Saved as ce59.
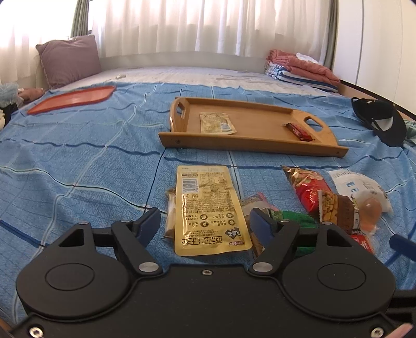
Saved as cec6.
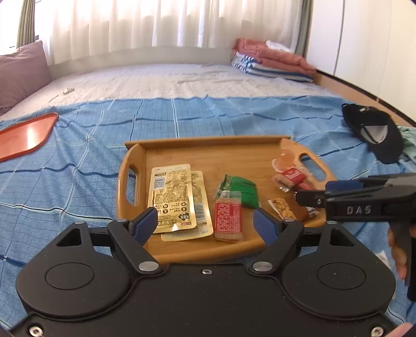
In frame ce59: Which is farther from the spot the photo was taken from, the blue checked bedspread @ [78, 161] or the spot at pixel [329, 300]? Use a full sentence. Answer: As for the blue checked bedspread @ [78, 161] and the spot at pixel [329, 300], the farther away is the blue checked bedspread @ [78, 161].
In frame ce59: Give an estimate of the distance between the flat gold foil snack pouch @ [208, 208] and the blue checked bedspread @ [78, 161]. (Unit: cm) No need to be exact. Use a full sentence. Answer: The flat gold foil snack pouch @ [208, 208] and the blue checked bedspread @ [78, 161] sit about 22 cm from each other.
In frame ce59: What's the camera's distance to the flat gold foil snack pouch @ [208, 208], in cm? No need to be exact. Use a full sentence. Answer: The distance between the camera and the flat gold foil snack pouch @ [208, 208] comes out to 18 cm.
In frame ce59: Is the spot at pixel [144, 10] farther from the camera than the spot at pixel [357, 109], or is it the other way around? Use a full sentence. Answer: When the spot at pixel [144, 10] and the spot at pixel [357, 109] are compared by camera distance, the farther is the spot at pixel [144, 10].
